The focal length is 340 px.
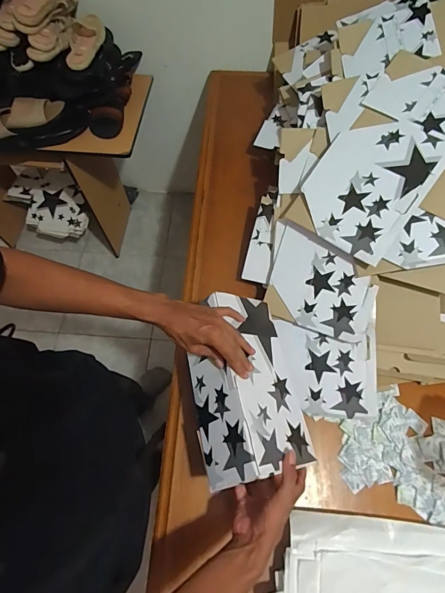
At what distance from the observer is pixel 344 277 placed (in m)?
0.680

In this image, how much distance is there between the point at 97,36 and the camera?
0.859 meters

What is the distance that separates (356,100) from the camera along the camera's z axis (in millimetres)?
659

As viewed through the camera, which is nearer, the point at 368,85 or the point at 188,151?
the point at 368,85

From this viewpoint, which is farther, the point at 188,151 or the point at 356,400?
the point at 188,151

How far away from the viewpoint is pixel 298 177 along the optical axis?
722 mm

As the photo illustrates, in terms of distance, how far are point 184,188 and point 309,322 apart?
125.5 cm

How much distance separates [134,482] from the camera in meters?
0.453

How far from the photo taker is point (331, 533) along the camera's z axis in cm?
62.5

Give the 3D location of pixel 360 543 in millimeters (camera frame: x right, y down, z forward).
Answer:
(217, 378, 622)

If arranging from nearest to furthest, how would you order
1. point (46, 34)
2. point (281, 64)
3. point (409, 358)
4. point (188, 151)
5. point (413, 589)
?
point (413, 589)
point (409, 358)
point (46, 34)
point (281, 64)
point (188, 151)

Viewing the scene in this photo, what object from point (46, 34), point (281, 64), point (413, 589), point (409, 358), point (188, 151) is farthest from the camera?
point (188, 151)

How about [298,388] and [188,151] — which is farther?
[188,151]

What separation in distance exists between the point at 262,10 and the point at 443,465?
1.217 metres

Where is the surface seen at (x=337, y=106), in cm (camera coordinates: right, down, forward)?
(24.5, -40.6, 68.0)

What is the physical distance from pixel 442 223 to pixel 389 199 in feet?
0.317

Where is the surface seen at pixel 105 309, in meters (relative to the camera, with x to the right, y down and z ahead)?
(-0.164, 0.013, 0.491)

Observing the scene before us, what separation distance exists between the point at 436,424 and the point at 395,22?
2.659ft

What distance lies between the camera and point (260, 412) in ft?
1.836

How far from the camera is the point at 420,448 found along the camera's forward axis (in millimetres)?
693

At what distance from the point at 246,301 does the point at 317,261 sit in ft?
0.549

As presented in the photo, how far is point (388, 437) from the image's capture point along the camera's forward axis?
2.280 ft

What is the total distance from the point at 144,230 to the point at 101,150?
0.749m
